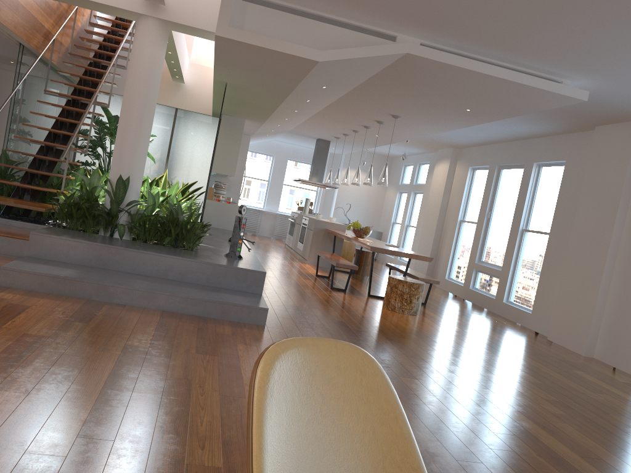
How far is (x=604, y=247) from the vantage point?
621 centimetres

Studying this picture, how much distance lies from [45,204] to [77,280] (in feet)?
6.21

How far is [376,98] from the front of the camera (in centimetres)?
680

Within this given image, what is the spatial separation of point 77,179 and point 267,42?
3396 mm

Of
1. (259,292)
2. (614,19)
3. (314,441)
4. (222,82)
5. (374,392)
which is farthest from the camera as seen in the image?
(222,82)

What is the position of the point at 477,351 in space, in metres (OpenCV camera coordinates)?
(1.57, 1.12, 5.28)

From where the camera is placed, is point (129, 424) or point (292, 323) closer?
point (129, 424)

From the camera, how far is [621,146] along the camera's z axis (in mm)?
6238

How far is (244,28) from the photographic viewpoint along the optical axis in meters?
4.56

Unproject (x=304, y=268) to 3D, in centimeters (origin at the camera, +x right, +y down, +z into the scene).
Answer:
(-19, 54, 914)

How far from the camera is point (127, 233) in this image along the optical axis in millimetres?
5555

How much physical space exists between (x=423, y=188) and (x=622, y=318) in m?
6.57

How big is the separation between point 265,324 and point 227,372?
1.35 m

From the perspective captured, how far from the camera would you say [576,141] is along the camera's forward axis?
7230mm

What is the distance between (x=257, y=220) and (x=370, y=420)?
1324 centimetres

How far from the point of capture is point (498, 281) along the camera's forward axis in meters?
8.58

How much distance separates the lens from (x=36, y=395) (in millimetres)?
2449

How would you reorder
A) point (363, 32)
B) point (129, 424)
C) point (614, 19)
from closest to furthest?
point (129, 424)
point (614, 19)
point (363, 32)

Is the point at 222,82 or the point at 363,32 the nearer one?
the point at 363,32

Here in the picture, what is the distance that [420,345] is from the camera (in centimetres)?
507

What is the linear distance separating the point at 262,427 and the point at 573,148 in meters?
7.20

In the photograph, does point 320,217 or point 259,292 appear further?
point 320,217

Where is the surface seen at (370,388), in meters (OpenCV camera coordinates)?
(0.15, 0.41, 1.46)
